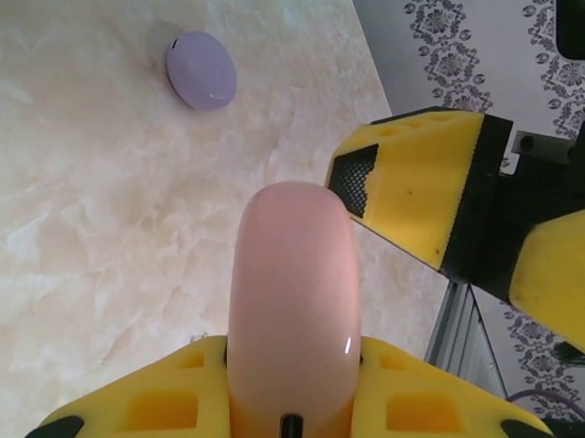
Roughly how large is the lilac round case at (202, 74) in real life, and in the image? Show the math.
Real span ≈ 4.6 cm
Opposite edges: (183, 35), (219, 107)
Apparent span = sqrt((219 - 183)^2 + (107 - 35)^2) = 80 px
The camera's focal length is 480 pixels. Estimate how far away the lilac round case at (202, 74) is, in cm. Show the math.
Depth = focal length * real span / apparent span = 480 * 4.6 / 80 = 27.6 cm
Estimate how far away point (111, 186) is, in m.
0.231
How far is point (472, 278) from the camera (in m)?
0.181
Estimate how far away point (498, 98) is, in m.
0.624
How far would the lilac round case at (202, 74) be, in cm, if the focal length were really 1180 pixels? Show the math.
Depth = focal length * real span / apparent span = 1180 * 4.6 / 80 = 67.8 cm
